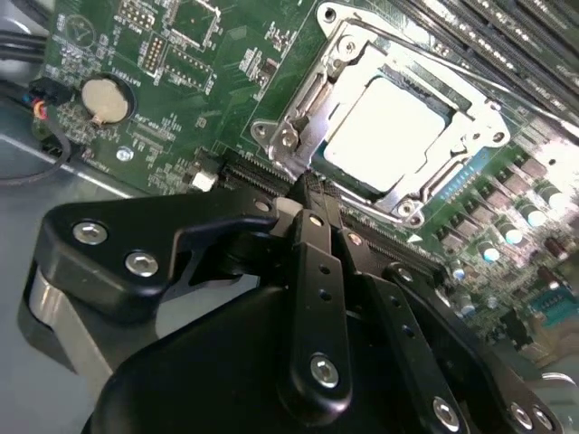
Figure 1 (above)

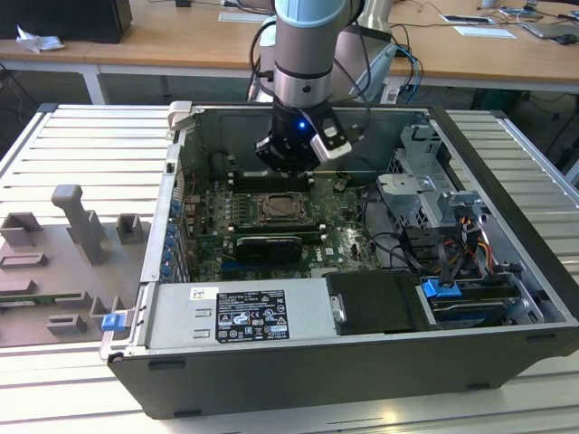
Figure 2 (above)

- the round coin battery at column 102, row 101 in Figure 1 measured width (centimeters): 2.2
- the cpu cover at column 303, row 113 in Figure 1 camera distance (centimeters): 15.6
